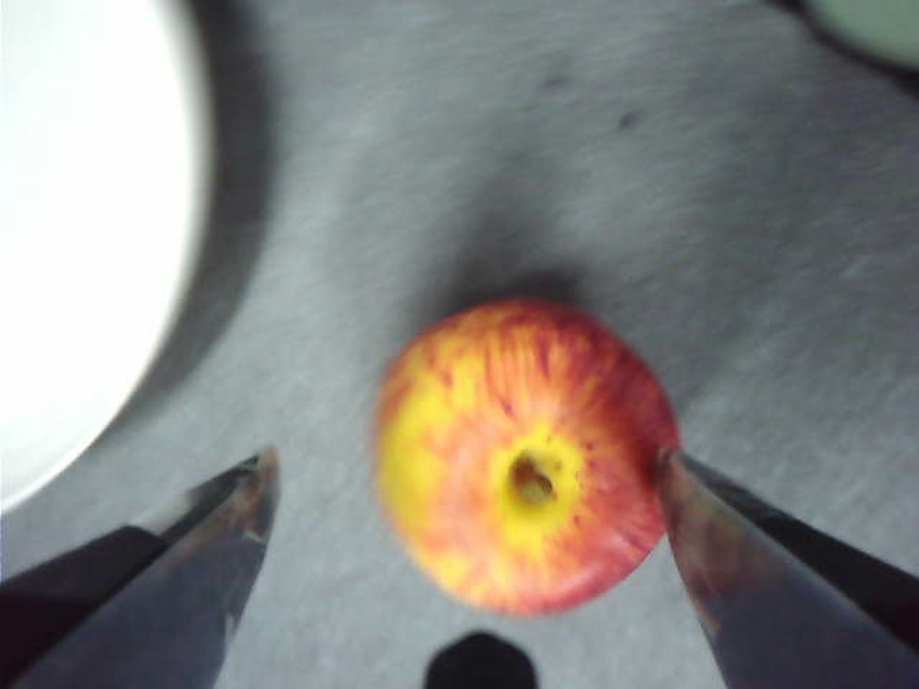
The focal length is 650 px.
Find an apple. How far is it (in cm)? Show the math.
Pixel: (524, 427)
Edge pixels: (456, 315), (596, 595)
Size in pixels = sqrt((596 - 456)^2 + (595 - 315)^2) = 313 px
Actual size: about 6.7 cm
Distance = focal length * actual size / size in pixels = 650 * 6.7 / 313 = 13.9 cm
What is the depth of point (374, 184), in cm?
19.2
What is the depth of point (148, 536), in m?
0.093
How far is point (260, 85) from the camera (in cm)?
18.9
